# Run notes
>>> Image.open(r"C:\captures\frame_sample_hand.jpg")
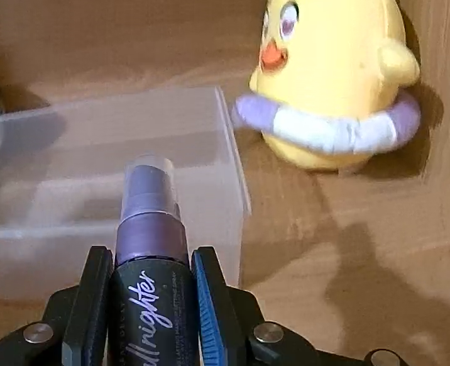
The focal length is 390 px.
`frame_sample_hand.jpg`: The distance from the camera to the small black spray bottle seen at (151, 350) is 3.5 inches.
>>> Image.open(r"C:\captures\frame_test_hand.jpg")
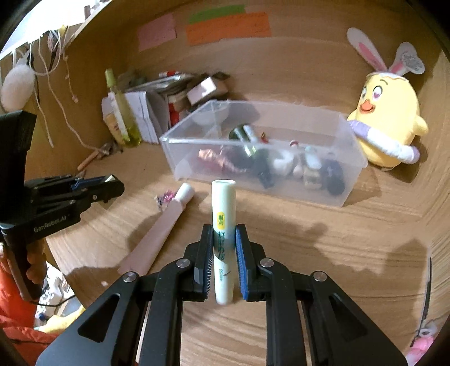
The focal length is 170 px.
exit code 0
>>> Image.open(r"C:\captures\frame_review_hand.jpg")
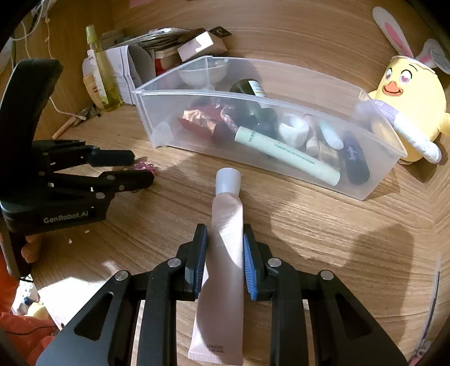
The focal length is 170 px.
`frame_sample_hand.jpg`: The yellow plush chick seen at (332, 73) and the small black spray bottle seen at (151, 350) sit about 9.1 inches from each other.
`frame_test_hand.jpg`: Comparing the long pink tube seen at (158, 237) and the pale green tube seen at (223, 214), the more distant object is the long pink tube.
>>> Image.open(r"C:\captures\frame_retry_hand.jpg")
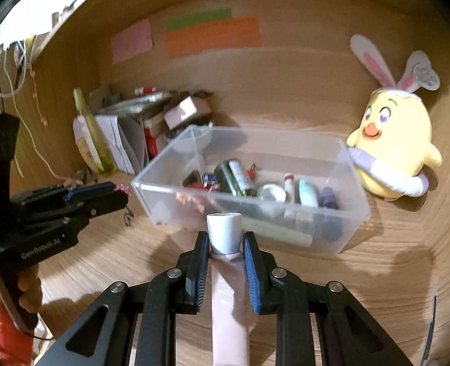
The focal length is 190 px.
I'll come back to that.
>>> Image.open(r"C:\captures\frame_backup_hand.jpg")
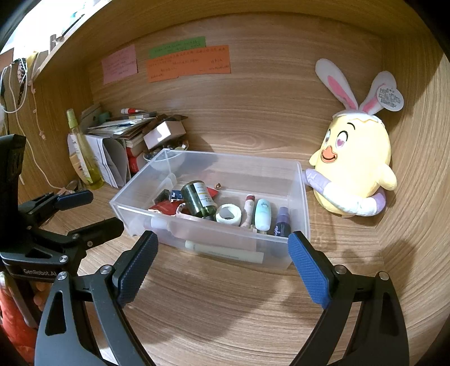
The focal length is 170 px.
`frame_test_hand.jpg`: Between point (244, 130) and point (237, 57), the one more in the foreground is point (244, 130).
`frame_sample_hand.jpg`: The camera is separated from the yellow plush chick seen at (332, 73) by 10.4 inches.
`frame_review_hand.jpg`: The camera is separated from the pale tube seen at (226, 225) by 4.3 inches.
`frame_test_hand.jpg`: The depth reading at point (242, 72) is 13.6 inches.
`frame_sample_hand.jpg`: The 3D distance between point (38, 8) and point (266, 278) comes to 13.6 inches.
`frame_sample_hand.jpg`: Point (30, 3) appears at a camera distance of 13.6 inches.
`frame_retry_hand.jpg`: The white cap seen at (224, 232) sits 4.1 inches from the camera.
